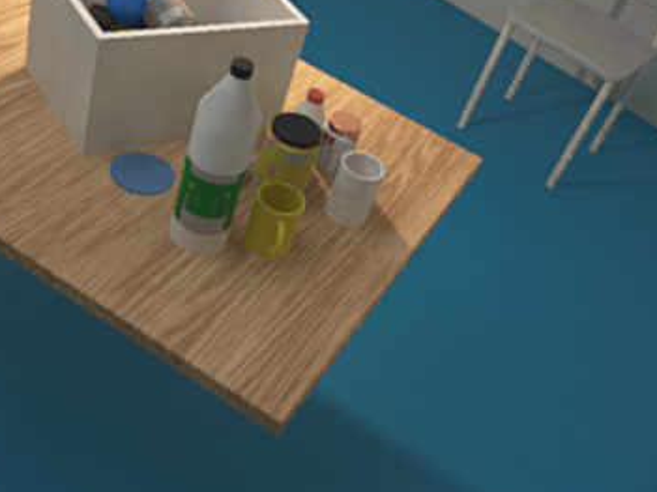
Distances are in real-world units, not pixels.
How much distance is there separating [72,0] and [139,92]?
6.65 inches

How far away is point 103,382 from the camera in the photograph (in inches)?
74.03

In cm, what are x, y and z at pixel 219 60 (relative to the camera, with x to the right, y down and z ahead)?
(-17.8, -30.3, 139.0)

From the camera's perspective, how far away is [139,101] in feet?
4.445

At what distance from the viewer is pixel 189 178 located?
3.954 ft

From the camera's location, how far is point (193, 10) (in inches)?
63.25

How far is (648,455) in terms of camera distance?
86.73 inches

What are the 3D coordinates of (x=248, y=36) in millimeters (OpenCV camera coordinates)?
(-132, -342, 1388)

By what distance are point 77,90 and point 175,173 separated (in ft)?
0.660

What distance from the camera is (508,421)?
2.146m

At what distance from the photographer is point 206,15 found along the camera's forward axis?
1634mm

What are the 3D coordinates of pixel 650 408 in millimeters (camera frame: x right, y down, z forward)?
(849, 428, 2328)

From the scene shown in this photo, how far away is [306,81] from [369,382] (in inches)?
30.47

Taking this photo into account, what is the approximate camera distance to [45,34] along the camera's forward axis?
1388 millimetres

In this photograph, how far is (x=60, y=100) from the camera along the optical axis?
4.571ft
